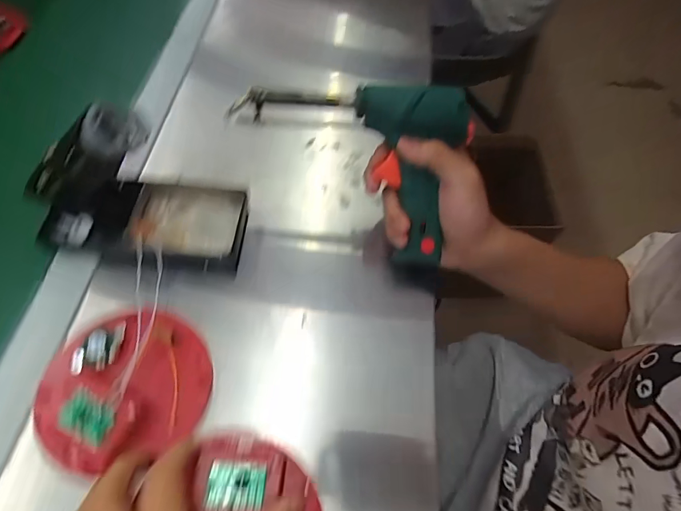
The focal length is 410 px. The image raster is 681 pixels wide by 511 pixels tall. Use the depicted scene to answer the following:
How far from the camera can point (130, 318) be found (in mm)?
327

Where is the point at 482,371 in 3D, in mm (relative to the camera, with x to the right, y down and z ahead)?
(151, 123, 435)

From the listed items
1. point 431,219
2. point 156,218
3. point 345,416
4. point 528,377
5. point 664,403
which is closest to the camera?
point 664,403

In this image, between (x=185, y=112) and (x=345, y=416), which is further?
(x=345, y=416)

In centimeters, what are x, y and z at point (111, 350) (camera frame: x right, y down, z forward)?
(-17.4, 7.2, 31.1)

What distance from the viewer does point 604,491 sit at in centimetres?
27.3

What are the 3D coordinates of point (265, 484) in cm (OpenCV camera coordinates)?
(-4.8, 14.7, 26.2)

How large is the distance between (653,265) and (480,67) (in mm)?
813

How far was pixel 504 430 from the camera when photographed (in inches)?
15.86

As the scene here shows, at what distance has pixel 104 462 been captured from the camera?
0.271 metres

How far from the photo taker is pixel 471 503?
39.5 cm

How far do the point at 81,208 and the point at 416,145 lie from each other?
30.0 centimetres

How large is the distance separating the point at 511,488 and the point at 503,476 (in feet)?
0.037

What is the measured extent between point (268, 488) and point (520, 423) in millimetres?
263

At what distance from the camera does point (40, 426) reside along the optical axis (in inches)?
11.41

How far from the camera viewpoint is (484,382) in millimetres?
428

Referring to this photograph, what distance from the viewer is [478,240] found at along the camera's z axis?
34.1 centimetres

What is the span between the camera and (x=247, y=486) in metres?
0.259

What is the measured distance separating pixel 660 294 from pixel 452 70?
0.787 metres

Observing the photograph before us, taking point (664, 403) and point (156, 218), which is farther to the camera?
point (156, 218)

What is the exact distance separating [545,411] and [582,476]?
97mm

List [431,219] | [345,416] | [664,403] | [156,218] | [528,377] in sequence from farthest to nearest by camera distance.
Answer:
[345,416]
[528,377]
[156,218]
[431,219]
[664,403]

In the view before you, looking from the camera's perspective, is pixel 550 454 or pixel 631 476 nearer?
pixel 631 476
